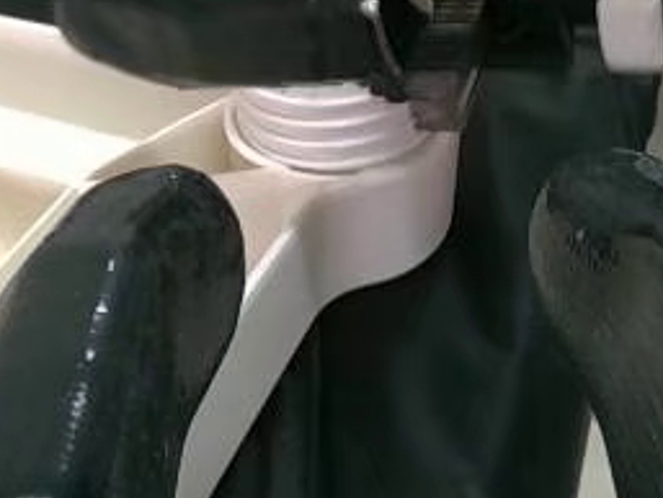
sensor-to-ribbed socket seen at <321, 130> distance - 9.0 inches
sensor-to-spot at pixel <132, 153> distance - 9.2 inches
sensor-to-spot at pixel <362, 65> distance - 7.3 inches
